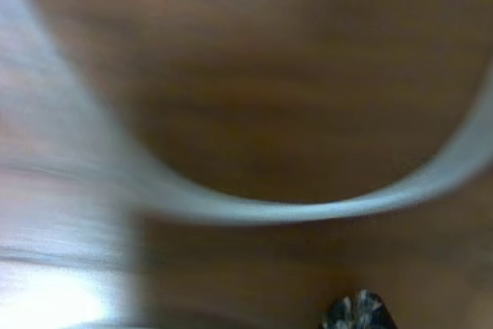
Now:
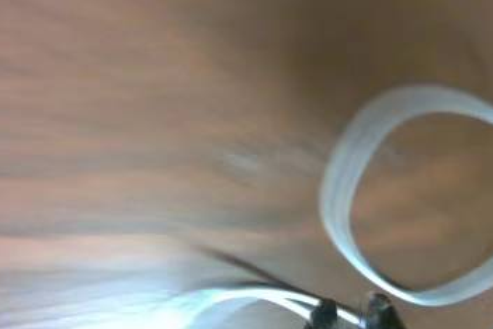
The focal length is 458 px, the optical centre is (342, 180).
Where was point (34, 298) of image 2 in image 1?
out of view
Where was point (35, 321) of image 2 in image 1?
out of view
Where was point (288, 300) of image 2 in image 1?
out of view
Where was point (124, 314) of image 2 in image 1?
out of view
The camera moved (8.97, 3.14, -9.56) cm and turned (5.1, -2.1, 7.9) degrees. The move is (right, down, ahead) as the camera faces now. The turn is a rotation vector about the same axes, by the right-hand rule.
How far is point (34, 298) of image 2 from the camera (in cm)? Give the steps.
In image 1: out of view, so can't triangulate
Depth ≈ 18.4 cm
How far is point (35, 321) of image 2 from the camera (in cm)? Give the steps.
In image 1: out of view, so can't triangulate
Depth ≈ 18.5 cm
